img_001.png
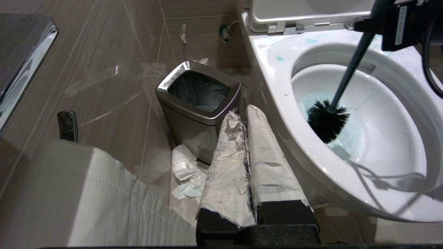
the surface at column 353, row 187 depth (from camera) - 37.5cm
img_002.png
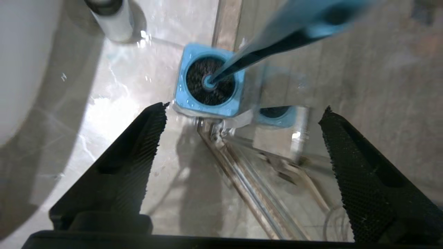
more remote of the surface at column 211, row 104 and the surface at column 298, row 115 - The surface at column 211, row 104
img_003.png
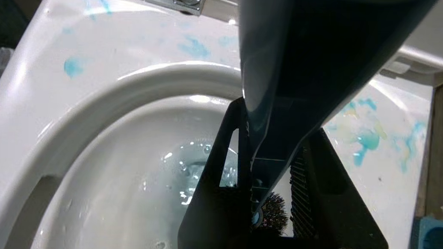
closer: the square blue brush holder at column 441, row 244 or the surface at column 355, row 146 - The surface at column 355, row 146
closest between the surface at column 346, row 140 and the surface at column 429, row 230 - The surface at column 346, row 140
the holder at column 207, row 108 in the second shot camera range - 33.4cm
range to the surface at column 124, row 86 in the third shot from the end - 45.1cm
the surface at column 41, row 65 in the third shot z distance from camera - 24.2cm
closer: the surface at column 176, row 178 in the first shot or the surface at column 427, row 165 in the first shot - The surface at column 427, row 165 in the first shot
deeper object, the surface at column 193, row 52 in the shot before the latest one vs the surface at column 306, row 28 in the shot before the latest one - The surface at column 193, row 52 in the shot before the latest one
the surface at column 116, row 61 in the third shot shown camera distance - 24.9cm
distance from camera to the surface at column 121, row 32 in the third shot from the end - 46.2cm
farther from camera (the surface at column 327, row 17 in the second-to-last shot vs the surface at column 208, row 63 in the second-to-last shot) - The surface at column 208, row 63 in the second-to-last shot
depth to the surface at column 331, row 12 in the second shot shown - 9.2cm
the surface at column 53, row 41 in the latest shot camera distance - 24.9cm
